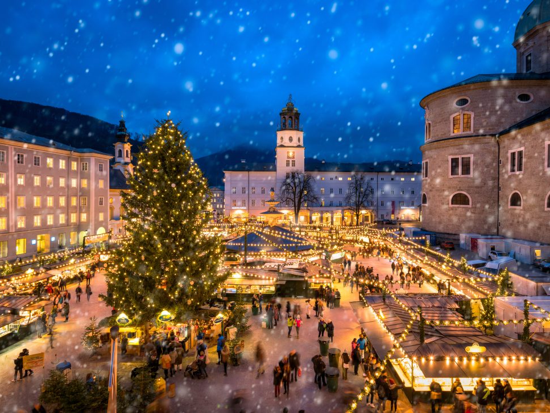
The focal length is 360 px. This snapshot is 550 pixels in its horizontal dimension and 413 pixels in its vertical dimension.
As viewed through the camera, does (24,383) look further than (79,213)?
No

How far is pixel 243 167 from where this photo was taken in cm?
7023

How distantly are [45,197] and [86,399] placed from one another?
3516 centimetres

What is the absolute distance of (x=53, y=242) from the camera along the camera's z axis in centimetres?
3989

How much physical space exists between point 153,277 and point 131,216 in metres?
2.50

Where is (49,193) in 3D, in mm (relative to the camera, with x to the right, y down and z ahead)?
(-23927, -1388, 39391)

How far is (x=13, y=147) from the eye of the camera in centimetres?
3485

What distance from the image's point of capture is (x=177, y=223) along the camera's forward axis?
1425 cm

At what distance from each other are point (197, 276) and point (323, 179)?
57.2 m

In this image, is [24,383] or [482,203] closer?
[24,383]

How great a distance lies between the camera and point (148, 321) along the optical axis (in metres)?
14.5

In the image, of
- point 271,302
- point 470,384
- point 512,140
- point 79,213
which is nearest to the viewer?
point 470,384

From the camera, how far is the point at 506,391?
908 cm

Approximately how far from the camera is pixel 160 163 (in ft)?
45.9

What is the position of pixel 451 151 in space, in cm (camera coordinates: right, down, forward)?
(1858, -572, 3633)

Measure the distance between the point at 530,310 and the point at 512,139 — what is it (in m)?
24.9

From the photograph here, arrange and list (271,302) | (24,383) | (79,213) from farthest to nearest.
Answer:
(79,213), (271,302), (24,383)

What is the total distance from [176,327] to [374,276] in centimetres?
1406

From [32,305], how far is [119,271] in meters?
6.26

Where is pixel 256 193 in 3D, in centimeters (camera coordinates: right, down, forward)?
(-344, -242, 6944)

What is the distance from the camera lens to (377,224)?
60.0 meters

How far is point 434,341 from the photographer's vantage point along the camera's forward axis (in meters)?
10.4

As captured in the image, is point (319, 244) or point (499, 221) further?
point (499, 221)
